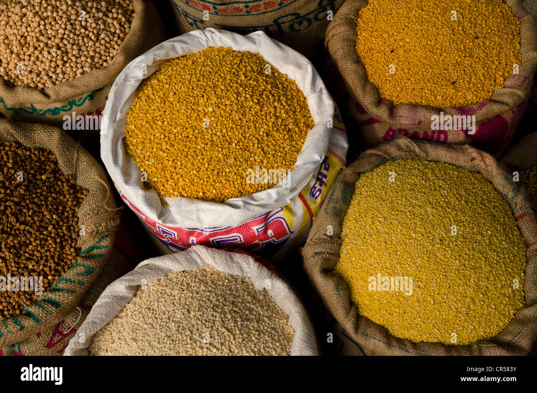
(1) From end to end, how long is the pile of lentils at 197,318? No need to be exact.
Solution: about 35 centimetres
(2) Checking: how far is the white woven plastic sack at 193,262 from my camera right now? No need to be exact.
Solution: about 117 centimetres
